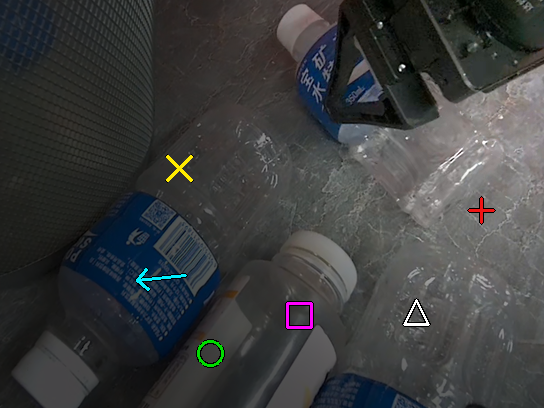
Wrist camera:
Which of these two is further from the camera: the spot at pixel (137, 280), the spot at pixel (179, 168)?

spot at pixel (179, 168)

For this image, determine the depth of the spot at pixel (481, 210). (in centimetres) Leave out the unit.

32.2

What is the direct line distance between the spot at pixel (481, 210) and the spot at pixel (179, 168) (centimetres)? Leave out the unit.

20.3

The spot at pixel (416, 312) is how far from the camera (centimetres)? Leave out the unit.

21.5

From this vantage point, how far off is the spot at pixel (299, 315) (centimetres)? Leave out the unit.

20.5

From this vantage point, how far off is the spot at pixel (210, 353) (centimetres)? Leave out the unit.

19.5

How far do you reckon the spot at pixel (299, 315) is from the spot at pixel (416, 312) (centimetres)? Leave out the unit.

5.1

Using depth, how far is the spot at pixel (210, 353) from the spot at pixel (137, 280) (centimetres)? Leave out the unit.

4.1

